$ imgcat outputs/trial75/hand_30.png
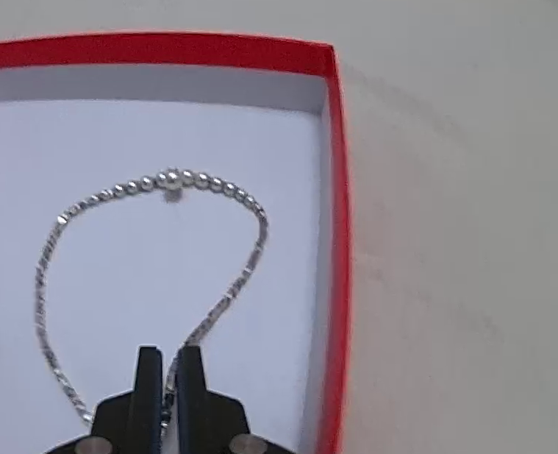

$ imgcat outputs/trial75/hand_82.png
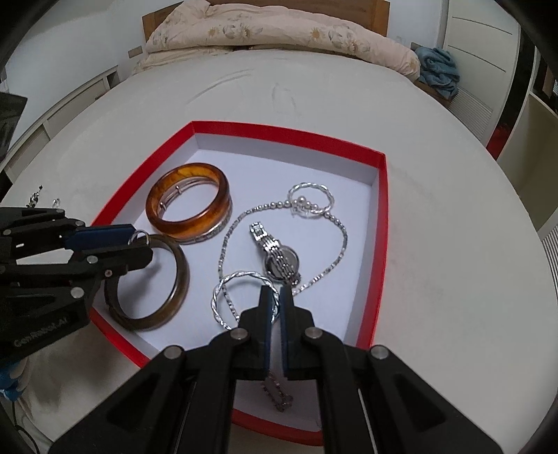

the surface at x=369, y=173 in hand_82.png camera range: 0.17 m
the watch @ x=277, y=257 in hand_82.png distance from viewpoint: 0.14 m
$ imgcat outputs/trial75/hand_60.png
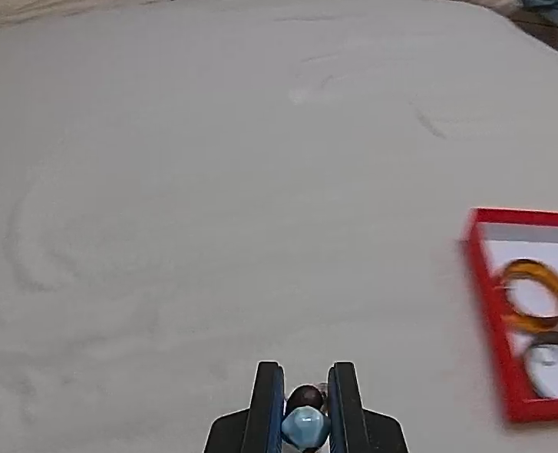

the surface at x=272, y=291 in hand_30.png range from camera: 0.15 m
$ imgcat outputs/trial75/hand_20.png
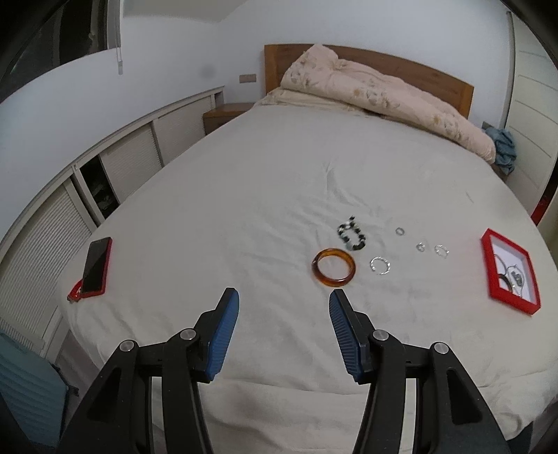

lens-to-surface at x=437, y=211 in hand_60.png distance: 0.48 m
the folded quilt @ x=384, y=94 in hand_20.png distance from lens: 1.03 m
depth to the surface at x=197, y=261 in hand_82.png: 0.15 m
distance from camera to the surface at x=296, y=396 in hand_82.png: 0.10 m
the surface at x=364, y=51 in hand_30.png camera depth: 0.26 m
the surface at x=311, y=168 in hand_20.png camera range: 0.61 m
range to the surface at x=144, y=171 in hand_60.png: 0.53 m
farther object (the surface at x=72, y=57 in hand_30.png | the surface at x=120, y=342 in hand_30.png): The surface at x=72, y=57 in hand_30.png
